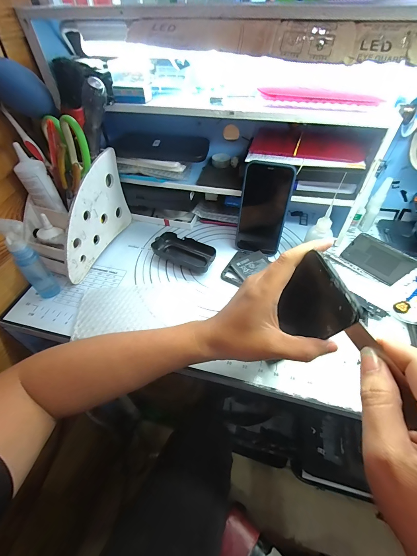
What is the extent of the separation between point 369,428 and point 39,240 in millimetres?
442

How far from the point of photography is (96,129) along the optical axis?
342 millimetres

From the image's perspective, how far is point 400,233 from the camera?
1.512 ft

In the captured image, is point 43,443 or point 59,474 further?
point 59,474

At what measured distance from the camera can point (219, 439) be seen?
21.86 inches

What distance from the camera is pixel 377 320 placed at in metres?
0.363

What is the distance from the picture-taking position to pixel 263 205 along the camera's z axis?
1.952 feet

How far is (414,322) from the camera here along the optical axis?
0.343 m

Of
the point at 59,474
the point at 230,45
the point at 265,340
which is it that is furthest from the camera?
the point at 59,474

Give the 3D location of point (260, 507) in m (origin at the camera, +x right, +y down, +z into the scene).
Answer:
(0.151, 0.665, 0.743)

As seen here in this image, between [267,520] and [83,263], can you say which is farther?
[267,520]

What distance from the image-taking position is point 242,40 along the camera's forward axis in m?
0.262

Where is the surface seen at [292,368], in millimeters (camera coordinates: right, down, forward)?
(106, 114, 323)

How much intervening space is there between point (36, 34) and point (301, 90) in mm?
345

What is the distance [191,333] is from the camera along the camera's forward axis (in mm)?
278

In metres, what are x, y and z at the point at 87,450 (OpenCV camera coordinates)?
(-0.319, 0.454, 0.676)

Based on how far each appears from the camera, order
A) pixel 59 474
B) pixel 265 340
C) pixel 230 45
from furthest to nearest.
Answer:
1. pixel 59 474
2. pixel 230 45
3. pixel 265 340

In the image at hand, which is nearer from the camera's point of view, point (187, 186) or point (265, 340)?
point (265, 340)

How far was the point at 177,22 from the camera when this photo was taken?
282 mm

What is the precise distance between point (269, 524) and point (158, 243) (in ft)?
2.812

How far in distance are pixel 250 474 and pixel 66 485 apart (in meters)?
0.566

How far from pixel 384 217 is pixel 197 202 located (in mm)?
367

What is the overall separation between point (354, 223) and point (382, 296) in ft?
0.520
